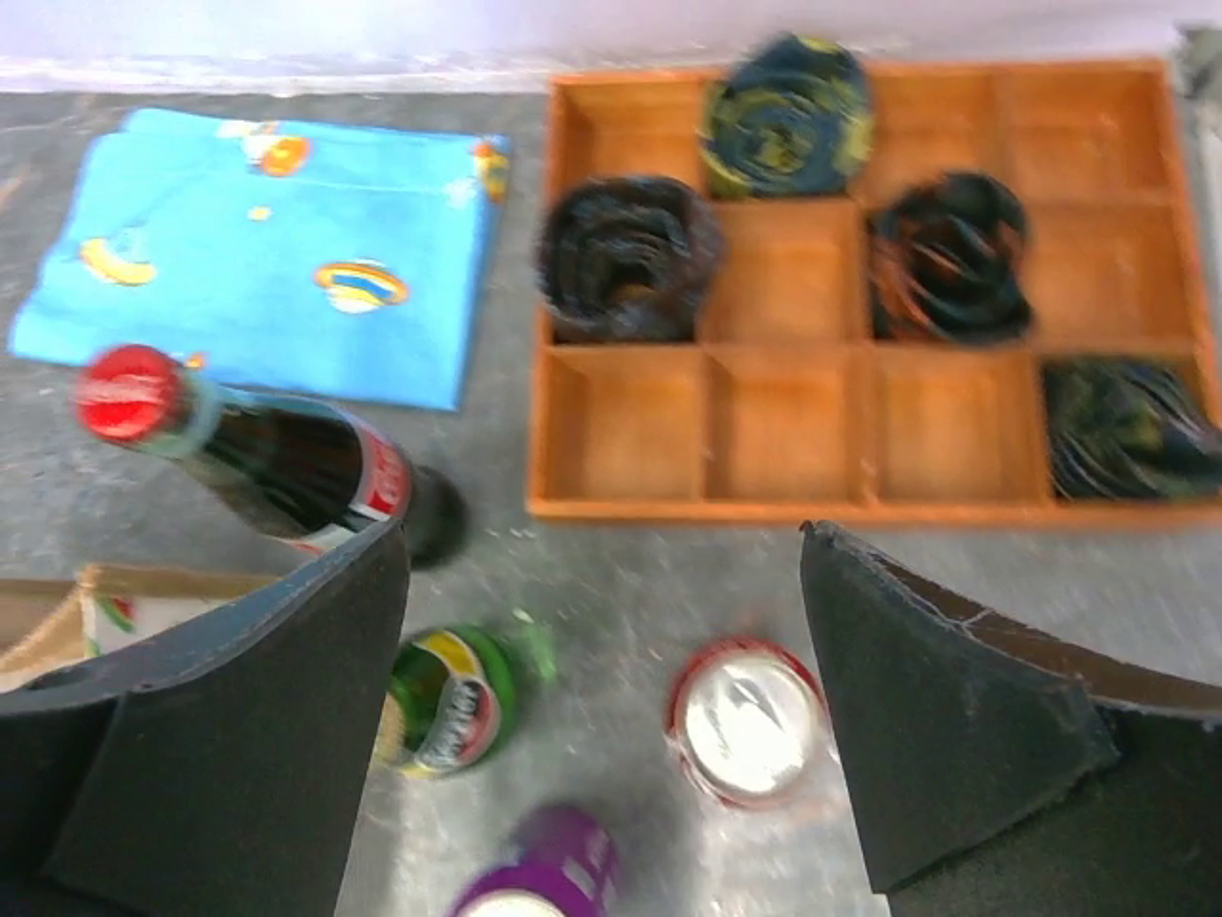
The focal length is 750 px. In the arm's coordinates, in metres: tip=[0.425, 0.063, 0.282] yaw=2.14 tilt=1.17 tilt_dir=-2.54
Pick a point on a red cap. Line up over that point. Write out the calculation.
Red cap: at (128, 386)
Going straight down, the gripper lands at: (642, 627)
Gap right in the image ≈ -0.125 m
Gap up in the image ≈ 0.047 m
Image right, in the arm's axes = (cos(yaw), sin(yaw)) = (cos(2.14), sin(2.14)) = (-0.539, 0.842)
Image up, in the arm's axes = (-sin(yaw), cos(yaw)) = (-0.842, -0.539)
Move = gap right × image right + gap up × image up = -0.125 × (-0.539, 0.842) + 0.047 × (-0.842, -0.539) = (0.028, -0.131) m
New position = tip + move = (0.425, 0.063) + (0.028, -0.131) = (0.453, -0.068) m
Distance to move = √(0.028² + (-0.131)²) = 0.134 m
Lined up before the move (within 0.02 m)? 0.134 ≥ 0.02, so no
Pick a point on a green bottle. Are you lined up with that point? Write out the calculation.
Green bottle: at (451, 679)
Going straight down, the gripper lands at: (642, 627)
Gap right in the image ≈ -0.069 m
Gap up in the image ≈ -0.027 m
Image right, in the arm's axes = (cos(yaw), sin(yaw)) = (cos(2.14), sin(2.14)) = (-0.539, 0.842)
Image up, in the arm's axes = (-sin(yaw), cos(yaw)) = (-0.842, -0.539)
Move = gap right × image right + gap up × image up = -0.069 × (-0.539, 0.842) + (-0.027) × (-0.842, -0.539) = (0.060, -0.044) m
New position = tip + move = (0.425, 0.063) + (0.060, -0.044) = (0.485, 0.019) m
Distance to move = √(0.060² + (-0.044)²) = 0.074 m
Lined up (within 0.02 m)? 0.074 ≥ 0.02, so no
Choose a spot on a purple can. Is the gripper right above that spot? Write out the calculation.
Purple can: at (558, 870)
Going straight down, the gripper lands at: (642, 627)
Gap right in the image ≈ -0.032 m
Gap up in the image ≈ -0.100 m
Image right, in the arm's axes = (cos(yaw), sin(yaw)) = (cos(2.14), sin(2.14)) = (-0.539, 0.842)
Image up, in the arm's axes = (-sin(yaw), cos(yaw)) = (-0.842, -0.539)
Move = gap right × image right + gap up × image up = -0.032 × (-0.539, 0.842) + (-0.100) × (-0.842, -0.539) = (0.101, 0.027) m
New position = tip + move = (0.425, 0.063) + (0.101, 0.027) = (0.526, 0.090) m
Distance to move = √(0.101² + 0.027²) = 0.105 m
Lined up (within 0.02 m)? 0.105 ≥ 0.02, so no
